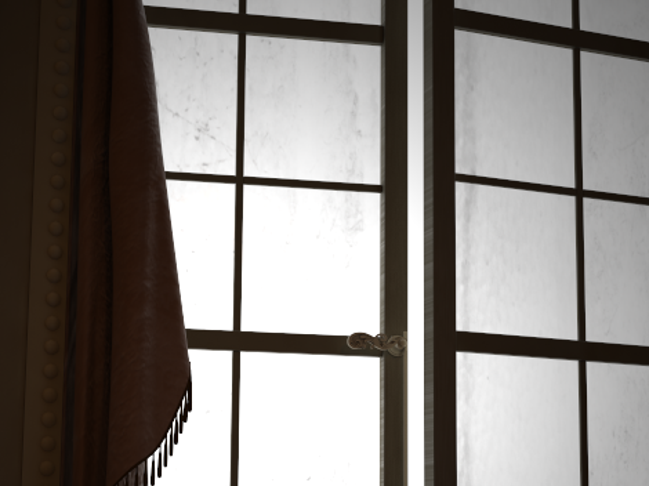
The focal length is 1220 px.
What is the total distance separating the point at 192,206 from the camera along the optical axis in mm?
2322

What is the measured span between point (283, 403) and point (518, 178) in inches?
24.5

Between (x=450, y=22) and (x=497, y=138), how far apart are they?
0.23m

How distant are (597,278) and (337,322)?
1.68 feet

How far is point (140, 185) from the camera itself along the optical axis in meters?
1.91

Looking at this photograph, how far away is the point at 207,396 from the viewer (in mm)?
2242

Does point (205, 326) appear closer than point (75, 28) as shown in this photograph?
No

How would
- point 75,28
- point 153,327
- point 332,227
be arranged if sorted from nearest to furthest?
point 153,327, point 75,28, point 332,227

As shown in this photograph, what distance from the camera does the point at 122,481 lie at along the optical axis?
184 centimetres

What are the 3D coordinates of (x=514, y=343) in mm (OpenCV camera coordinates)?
(352, 187, 2302)

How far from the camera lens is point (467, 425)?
2.24m

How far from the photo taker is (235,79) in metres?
2.40

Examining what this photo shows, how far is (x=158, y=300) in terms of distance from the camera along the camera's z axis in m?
1.88

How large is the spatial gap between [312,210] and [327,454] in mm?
469

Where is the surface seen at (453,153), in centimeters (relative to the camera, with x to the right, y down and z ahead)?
(24, -16, 233)

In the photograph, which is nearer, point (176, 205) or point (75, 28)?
point (75, 28)

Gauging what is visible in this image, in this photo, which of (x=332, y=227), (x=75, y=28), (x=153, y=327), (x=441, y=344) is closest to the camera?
(x=153, y=327)

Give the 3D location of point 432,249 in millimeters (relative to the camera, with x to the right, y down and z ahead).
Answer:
(197, 13, 2266)

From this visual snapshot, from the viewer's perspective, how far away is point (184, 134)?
7.71 feet

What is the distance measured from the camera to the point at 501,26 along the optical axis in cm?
244

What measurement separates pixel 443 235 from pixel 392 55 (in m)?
0.40

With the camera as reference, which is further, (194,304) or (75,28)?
(194,304)

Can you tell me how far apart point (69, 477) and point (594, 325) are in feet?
3.46
